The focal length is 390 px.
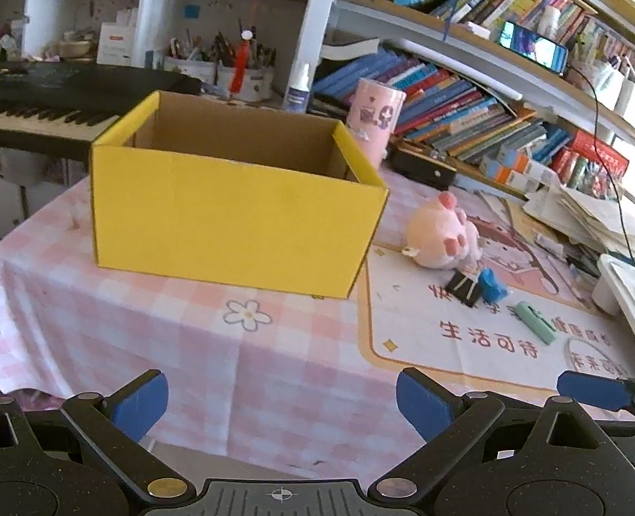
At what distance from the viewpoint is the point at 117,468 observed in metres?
0.058

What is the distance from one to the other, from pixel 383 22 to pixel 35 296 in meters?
0.957

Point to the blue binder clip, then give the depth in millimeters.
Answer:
(492, 285), 433 millimeters

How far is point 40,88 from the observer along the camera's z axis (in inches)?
24.75

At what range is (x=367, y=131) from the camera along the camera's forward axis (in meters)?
0.662

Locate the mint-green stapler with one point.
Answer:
[534,322]

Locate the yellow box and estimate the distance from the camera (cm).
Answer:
(237, 212), 30.3 cm

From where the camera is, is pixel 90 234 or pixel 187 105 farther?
pixel 187 105

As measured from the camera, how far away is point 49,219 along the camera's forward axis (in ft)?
1.145

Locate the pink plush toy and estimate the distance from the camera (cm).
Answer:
[439, 238], 42.5 cm

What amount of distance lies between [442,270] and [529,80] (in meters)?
0.614

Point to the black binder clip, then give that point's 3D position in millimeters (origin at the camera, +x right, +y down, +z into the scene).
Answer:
[464,283], at (172, 29, 435)

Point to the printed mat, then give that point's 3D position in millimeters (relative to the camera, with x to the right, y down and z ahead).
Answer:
(481, 353), at (168, 94, 364)

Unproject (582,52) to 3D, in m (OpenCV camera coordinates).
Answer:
(0.618, -0.476, 0.650)

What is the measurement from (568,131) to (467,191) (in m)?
0.355

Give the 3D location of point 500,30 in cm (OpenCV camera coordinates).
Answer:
(41.2, -50.4, 68.9)

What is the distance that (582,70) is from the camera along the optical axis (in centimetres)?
65.5

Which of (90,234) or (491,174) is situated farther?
(491,174)

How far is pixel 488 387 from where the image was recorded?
0.325 m

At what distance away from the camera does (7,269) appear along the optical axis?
0.944 ft

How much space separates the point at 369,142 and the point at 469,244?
30.5 cm

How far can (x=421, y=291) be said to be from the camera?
423 millimetres

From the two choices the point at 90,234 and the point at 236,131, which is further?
the point at 236,131
